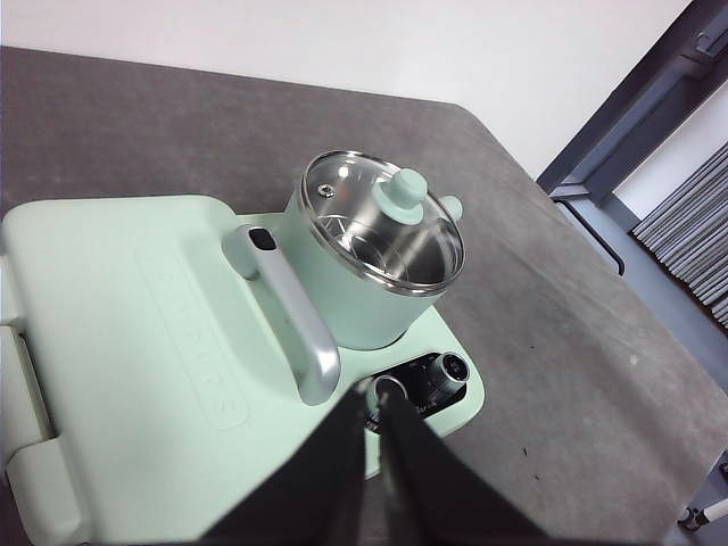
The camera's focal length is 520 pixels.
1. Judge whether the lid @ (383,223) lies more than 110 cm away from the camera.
nope
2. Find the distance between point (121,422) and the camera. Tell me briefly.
Close to 28.4 cm.
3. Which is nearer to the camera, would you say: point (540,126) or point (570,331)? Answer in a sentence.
It's point (570,331).
